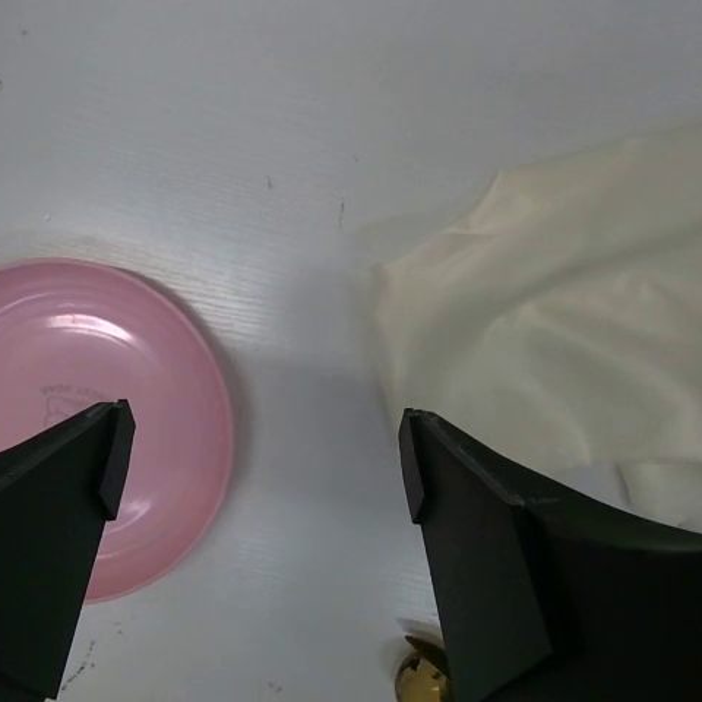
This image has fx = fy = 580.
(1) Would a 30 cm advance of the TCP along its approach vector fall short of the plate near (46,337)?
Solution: No
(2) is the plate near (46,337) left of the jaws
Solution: Yes
